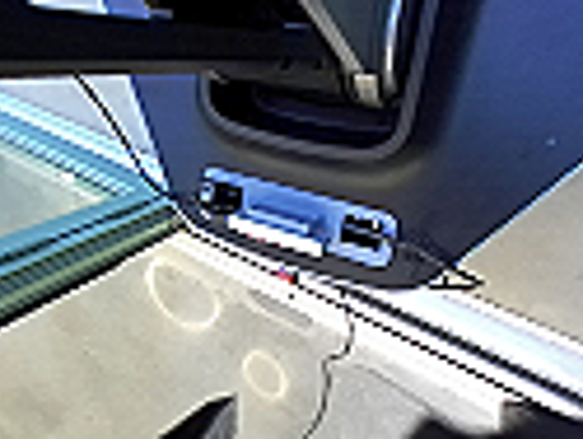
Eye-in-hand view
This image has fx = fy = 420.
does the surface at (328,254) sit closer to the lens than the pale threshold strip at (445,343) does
yes
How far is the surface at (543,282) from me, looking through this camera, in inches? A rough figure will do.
24in from the camera.
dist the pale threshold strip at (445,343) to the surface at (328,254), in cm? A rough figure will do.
38cm
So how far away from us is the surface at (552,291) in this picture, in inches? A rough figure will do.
Depth: 24in.
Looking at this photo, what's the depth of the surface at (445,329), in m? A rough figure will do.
Its depth is about 0.69m.
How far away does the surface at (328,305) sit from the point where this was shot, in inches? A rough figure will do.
Somewhere near 32in.
